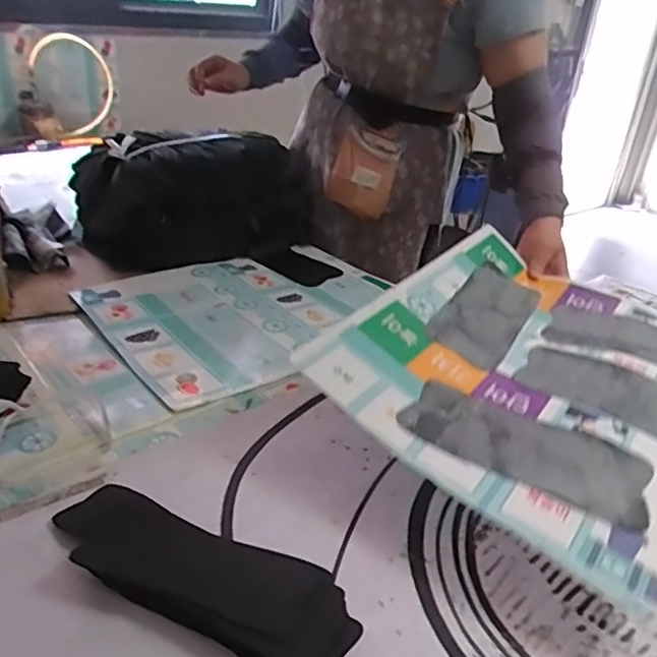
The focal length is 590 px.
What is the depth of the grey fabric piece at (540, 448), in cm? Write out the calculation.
Endpoints: (399, 412), (648, 519)
True span ≈ 26.0 cm
Span in the image = √((648 − 399)² + (519 − 412)²) = 271 px
Distance from the camera = focal length × true span ÷ span in the image = 590 × 26.0 ÷ 271 = 56.6 cm
